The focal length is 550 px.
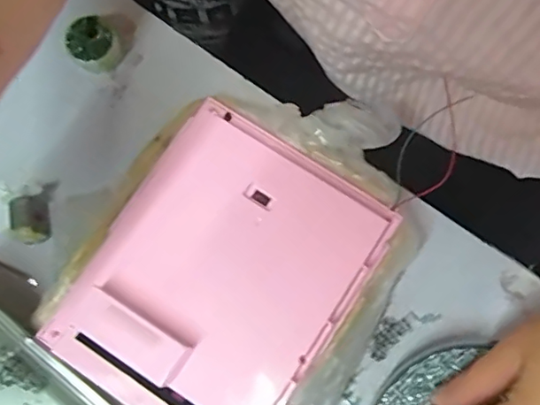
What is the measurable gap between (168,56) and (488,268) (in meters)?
0.248

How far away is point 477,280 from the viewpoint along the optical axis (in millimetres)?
329

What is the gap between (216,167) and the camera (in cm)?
29.8

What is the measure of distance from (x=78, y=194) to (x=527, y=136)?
0.287 meters

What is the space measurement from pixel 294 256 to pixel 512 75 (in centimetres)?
14.2

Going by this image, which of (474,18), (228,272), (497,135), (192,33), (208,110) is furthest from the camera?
(192,33)

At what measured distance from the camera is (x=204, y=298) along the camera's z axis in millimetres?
279

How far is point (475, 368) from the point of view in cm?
27.0

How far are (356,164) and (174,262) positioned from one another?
11.7cm

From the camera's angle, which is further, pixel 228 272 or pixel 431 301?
pixel 431 301

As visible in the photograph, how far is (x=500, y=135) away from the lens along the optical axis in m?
0.351

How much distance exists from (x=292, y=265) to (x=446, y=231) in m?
0.110

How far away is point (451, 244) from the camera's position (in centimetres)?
33.1

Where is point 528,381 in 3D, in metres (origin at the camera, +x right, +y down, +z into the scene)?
(0.114, 0.079, 0.230)

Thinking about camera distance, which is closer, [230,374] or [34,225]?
[230,374]

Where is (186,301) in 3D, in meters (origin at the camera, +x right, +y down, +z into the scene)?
(-0.042, 0.050, 0.279)

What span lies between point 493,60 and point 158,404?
23.6cm

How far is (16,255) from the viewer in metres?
0.350

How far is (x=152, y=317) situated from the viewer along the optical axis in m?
0.277

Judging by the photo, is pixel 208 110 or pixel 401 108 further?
pixel 401 108

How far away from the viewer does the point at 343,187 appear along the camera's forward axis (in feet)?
0.997

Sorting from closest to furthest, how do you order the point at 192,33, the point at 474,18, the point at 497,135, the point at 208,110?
the point at 474,18, the point at 208,110, the point at 497,135, the point at 192,33

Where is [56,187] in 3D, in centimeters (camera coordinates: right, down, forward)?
(-13.4, -0.9, 35.5)
